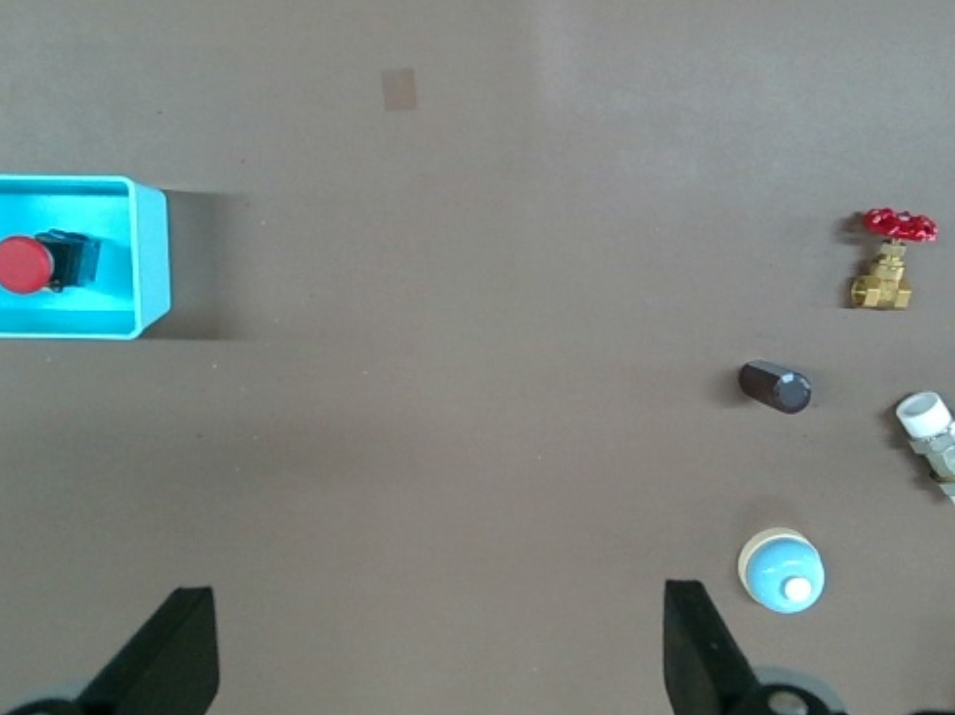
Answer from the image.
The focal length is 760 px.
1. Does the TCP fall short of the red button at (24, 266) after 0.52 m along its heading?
No.
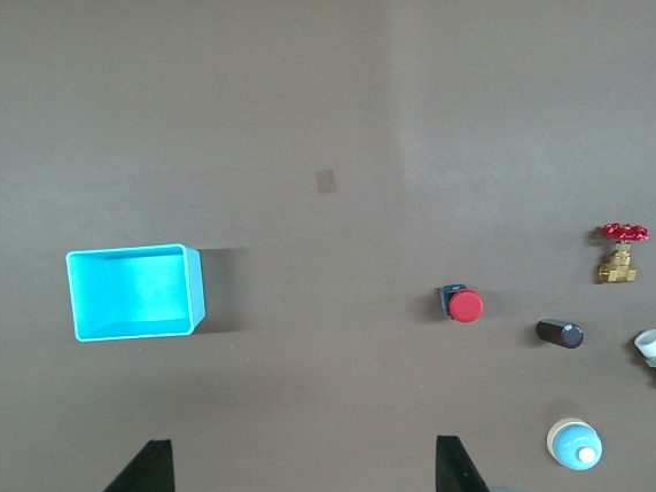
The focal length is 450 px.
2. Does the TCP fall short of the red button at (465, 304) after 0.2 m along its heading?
Yes.
